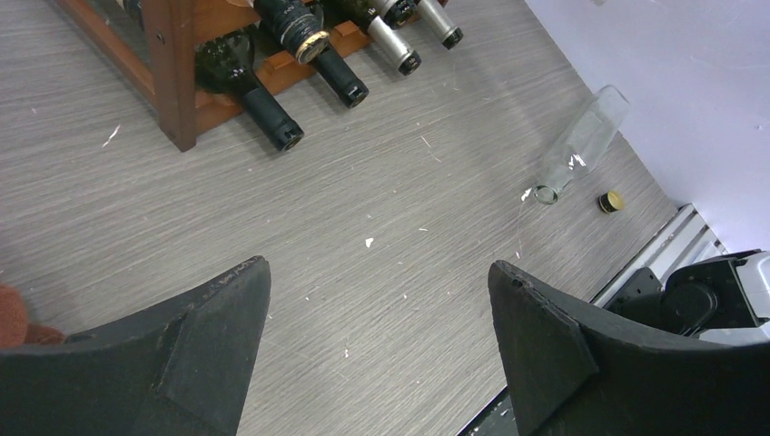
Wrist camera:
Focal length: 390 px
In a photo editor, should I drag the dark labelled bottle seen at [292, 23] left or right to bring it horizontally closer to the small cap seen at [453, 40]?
right
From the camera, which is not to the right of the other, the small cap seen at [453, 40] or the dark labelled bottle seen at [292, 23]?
the dark labelled bottle
